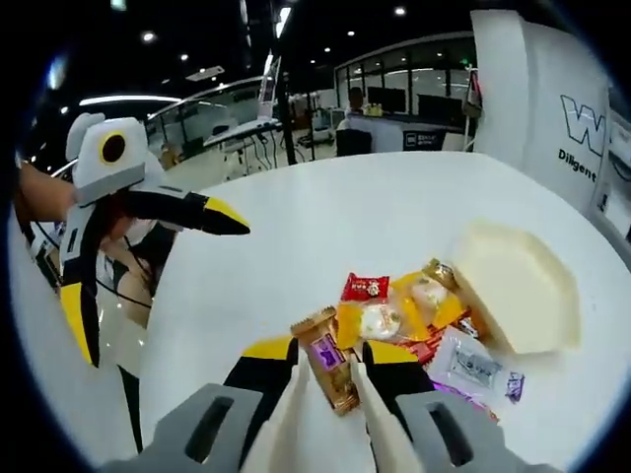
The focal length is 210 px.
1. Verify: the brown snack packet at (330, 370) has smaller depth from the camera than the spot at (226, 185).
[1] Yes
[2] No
[1] Yes
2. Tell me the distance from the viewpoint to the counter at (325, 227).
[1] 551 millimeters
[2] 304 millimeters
[2] 304 millimeters
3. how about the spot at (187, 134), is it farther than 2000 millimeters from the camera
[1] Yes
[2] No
[1] Yes
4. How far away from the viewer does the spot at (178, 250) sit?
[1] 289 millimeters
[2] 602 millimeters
[1] 289 millimeters
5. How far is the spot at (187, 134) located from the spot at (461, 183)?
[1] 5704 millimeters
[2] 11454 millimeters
[1] 5704 millimeters
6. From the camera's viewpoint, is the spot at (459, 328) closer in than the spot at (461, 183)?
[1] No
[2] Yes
[2] Yes
